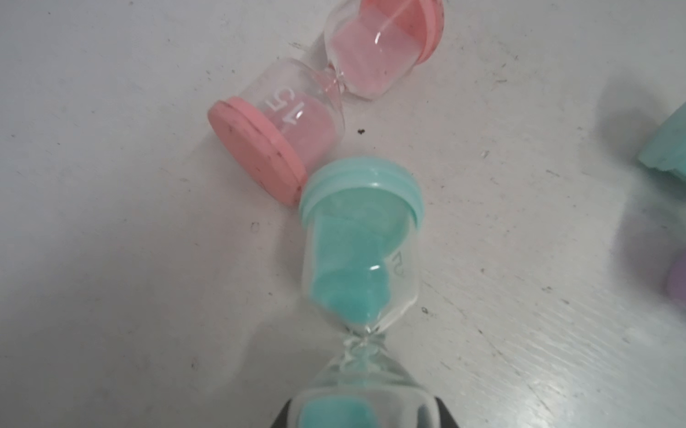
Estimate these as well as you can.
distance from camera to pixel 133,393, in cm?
Estimated at 11.1 cm.

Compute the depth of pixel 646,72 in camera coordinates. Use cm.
It's 16.0 cm away.

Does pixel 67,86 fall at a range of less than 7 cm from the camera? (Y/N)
N

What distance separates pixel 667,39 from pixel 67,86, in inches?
It's about 12.4 in.

